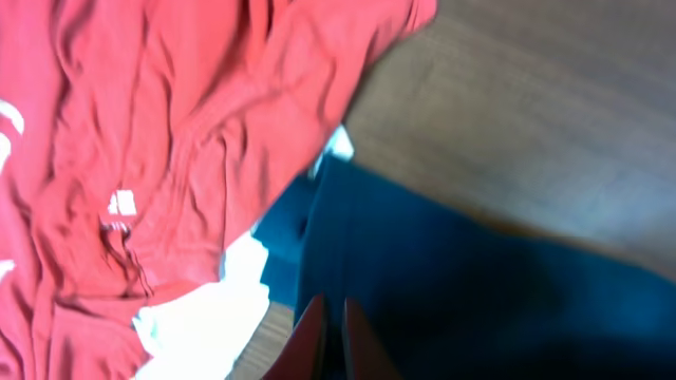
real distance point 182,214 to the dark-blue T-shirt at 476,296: 22 centimetres.
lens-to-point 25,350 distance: 25 centimetres.
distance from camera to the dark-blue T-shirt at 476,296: 26 centimetres.
